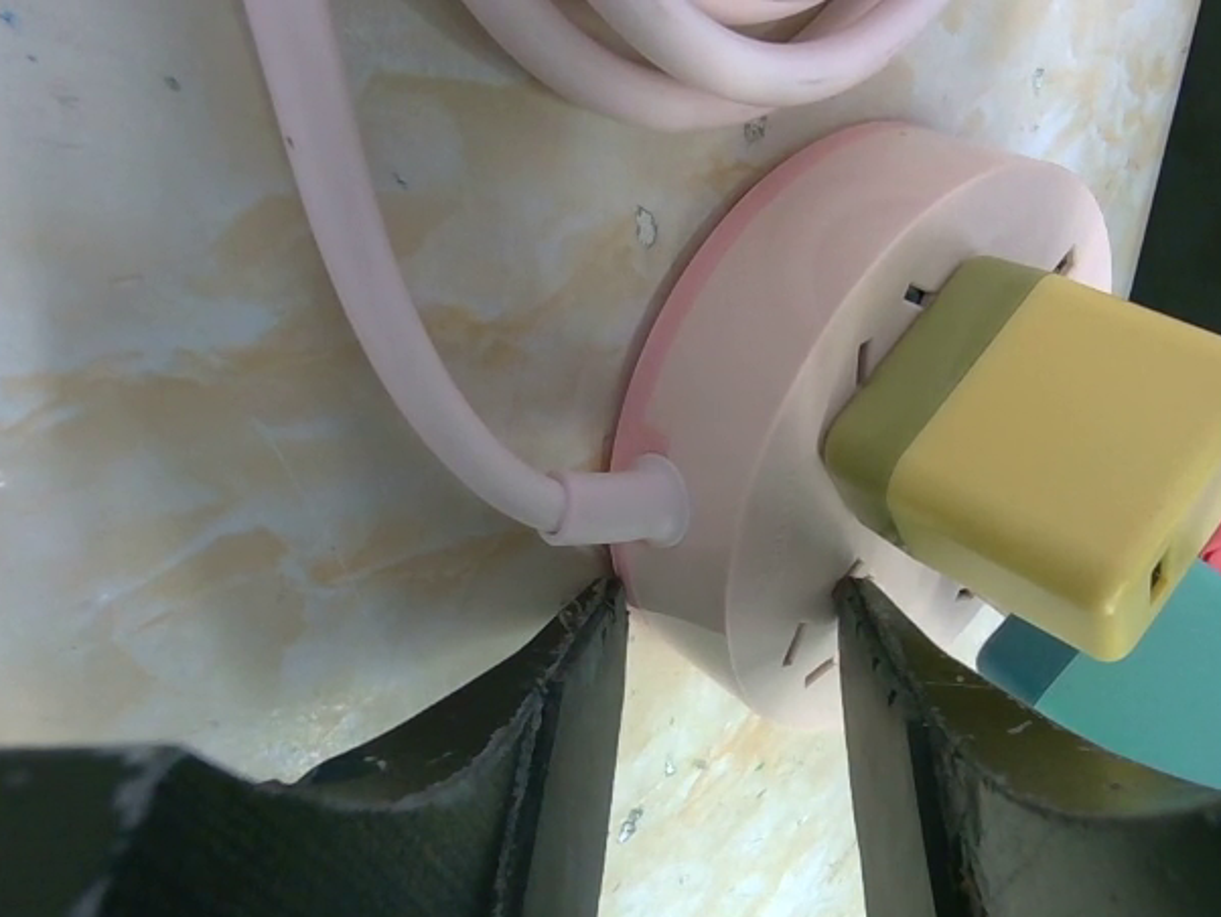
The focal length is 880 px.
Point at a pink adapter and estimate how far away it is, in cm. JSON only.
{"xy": [897, 201], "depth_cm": 12.0}
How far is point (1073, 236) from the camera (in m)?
0.150
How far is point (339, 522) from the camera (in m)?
0.110
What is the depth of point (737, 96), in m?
0.104
